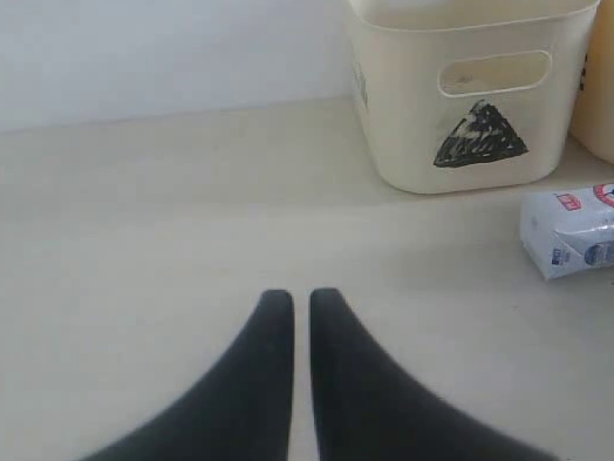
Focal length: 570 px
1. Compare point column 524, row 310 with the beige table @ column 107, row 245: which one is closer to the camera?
That would be point column 524, row 310.
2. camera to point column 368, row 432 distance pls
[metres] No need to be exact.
Estimated at 0.06 m.
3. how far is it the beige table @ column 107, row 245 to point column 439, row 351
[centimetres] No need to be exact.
Roughly 28 cm in a straight line.
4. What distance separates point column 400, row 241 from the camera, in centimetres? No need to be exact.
Roughly 44 cm from the viewpoint.
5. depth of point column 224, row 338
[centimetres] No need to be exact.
38 cm.
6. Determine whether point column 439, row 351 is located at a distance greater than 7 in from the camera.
yes
